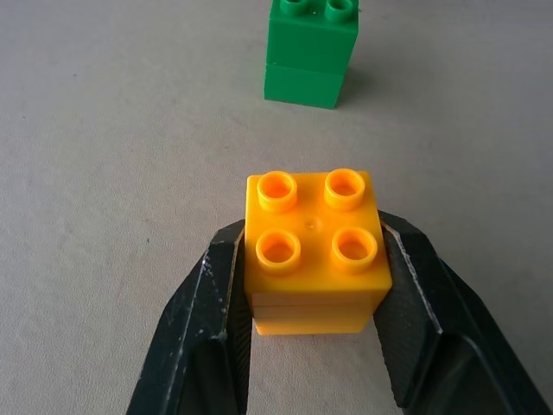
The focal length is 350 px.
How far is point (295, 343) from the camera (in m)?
0.108
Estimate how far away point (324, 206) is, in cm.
8.3
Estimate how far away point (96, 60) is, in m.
0.175
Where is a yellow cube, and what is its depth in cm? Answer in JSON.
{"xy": [314, 251], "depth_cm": 7.8}
